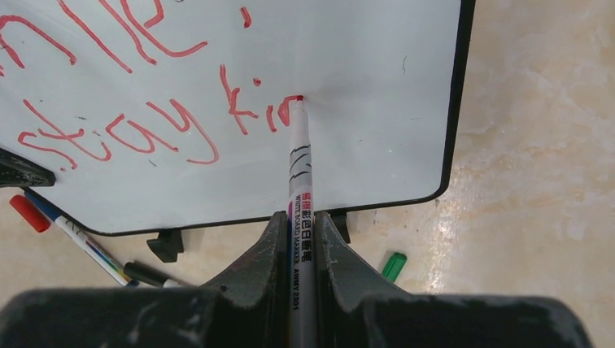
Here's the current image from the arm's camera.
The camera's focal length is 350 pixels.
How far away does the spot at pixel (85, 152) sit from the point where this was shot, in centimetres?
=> 21.7 centimetres.
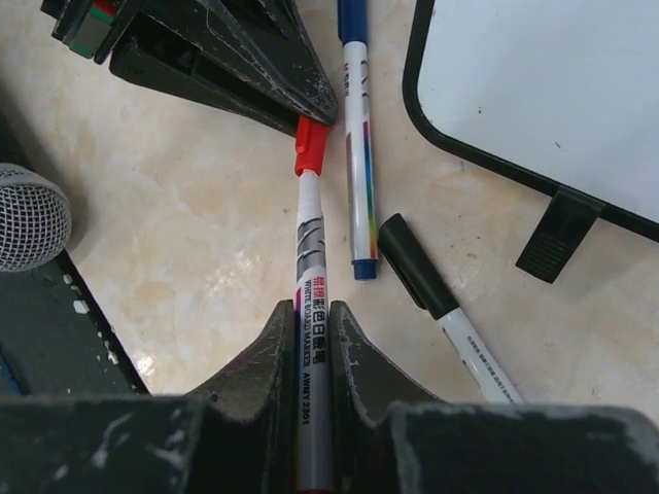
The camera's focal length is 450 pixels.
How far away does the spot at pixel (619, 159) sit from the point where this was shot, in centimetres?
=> 12.6 centimetres.
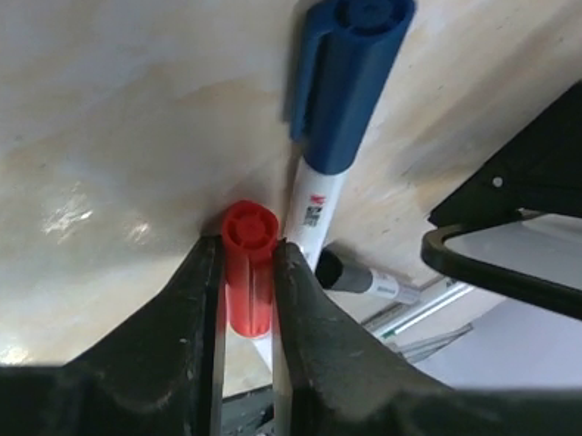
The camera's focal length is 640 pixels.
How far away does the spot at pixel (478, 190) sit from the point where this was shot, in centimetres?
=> 21.5 centimetres.
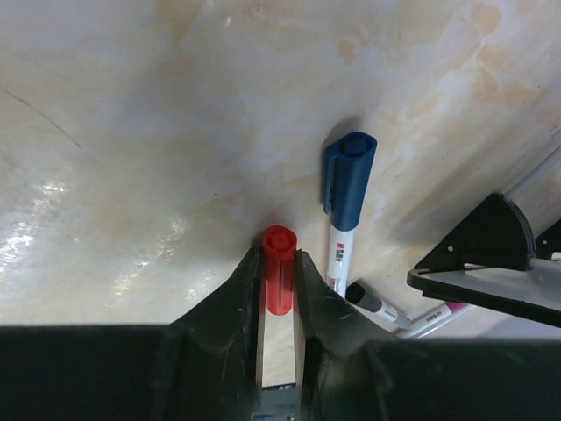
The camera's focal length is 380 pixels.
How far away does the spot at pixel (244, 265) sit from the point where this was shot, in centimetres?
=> 12.3 centimetres.
